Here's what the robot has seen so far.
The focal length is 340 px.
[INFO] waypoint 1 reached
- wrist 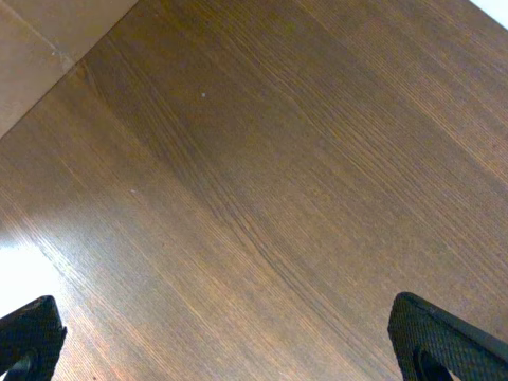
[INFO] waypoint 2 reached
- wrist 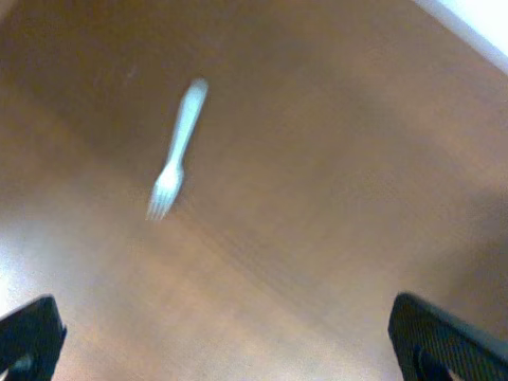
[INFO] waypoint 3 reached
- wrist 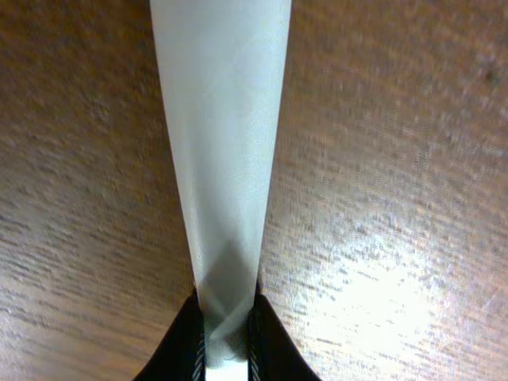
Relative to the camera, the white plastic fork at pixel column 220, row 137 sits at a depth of 6.7 cm.
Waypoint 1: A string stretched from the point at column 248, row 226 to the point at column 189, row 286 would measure 10.6 cm.
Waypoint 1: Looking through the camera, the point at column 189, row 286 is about 42.8 cm away.
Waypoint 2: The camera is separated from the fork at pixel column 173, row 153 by 41.5 cm.
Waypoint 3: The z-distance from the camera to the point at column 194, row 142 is 6.8 cm.
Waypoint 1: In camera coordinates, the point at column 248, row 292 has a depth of 42.5 cm.
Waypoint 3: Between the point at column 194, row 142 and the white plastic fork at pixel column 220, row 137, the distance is 0.5 cm.
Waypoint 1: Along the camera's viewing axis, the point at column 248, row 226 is 43.4 cm out.
